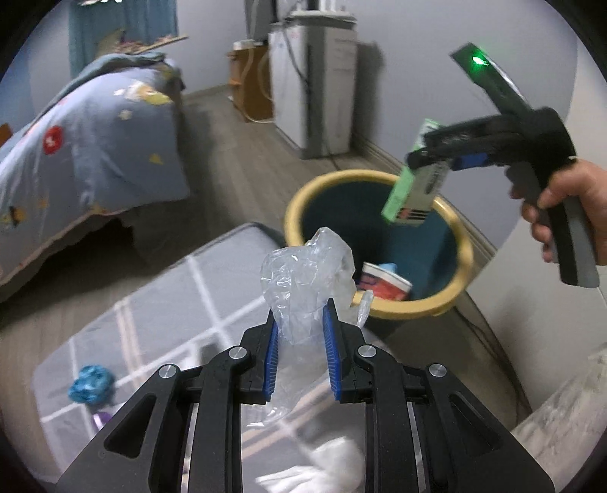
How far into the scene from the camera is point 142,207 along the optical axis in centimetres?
50.4

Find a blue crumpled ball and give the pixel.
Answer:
[91,383]

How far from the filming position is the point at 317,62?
62.4cm

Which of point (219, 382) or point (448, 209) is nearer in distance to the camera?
point (219, 382)

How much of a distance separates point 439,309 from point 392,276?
0.205 m

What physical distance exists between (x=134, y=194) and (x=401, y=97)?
86.1 centimetres

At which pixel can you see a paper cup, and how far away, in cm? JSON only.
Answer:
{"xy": [382, 286], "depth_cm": 42.2}

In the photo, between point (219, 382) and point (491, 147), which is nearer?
point (219, 382)

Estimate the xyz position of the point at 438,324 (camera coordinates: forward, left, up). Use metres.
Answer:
(0.458, -0.311, -0.171)

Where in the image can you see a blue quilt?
[83, 143]

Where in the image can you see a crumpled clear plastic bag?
(303, 272)

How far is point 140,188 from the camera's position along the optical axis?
17.25 inches

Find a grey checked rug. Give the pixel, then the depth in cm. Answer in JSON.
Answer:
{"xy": [160, 302], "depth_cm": 25.2}

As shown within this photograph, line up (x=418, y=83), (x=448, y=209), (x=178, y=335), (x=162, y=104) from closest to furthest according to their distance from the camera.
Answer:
(x=178, y=335) < (x=448, y=209) < (x=162, y=104) < (x=418, y=83)

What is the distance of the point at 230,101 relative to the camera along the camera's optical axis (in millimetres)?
1756

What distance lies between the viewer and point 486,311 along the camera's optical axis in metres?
0.439

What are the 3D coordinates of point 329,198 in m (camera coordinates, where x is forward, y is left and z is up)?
(0.365, -0.040, 0.083)

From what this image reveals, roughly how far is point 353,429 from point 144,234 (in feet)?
2.199

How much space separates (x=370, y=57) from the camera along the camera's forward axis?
645mm

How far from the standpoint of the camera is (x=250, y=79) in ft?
3.517

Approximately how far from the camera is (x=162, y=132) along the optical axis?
39.9cm

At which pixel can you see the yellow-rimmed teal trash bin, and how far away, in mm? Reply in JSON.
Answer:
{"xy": [461, 242], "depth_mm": 274}

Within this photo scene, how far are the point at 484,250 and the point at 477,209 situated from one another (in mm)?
122
